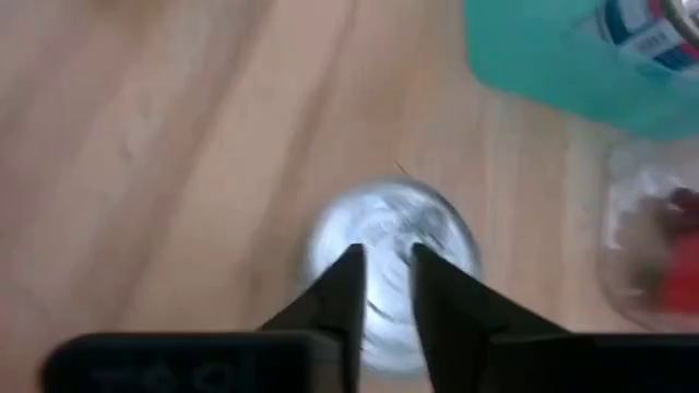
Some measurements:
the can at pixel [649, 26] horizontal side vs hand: right
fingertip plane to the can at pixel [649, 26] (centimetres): 17.6
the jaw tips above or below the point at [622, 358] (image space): above
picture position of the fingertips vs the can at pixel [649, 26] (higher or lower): lower
